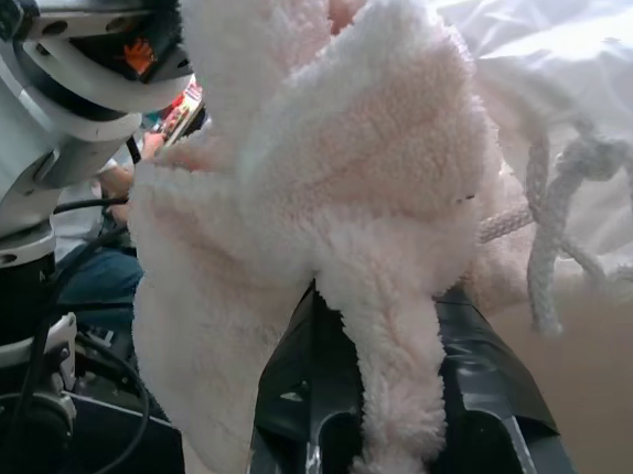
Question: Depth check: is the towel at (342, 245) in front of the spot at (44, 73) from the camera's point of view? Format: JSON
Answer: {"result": true}

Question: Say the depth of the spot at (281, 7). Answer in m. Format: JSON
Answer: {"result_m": 0.064}

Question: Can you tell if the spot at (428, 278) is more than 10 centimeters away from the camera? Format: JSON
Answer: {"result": false}

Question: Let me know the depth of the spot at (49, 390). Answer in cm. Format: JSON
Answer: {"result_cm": 25.2}

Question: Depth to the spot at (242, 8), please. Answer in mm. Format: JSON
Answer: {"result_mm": 65}

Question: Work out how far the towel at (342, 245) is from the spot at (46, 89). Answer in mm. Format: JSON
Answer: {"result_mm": 161}

